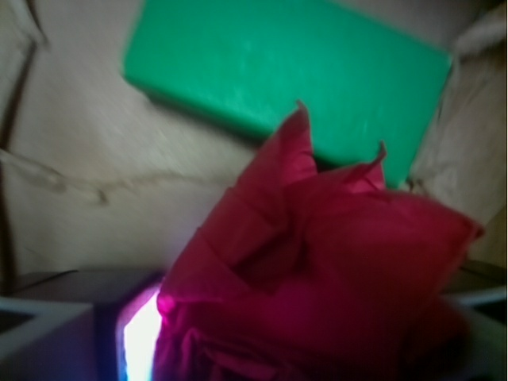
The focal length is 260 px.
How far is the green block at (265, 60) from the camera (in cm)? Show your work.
Actual size ≈ 7.3 cm
Opposite edges: (140, 16), (430, 118)
Apparent size = √((430 - 140)² + (118 - 16)²) = 307 px
Distance = focal length × actual size / apparent size = 260 × 7.3 / 307 = 6.2 cm
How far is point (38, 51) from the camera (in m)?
0.07
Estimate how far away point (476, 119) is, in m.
0.07
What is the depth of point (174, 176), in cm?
7.2
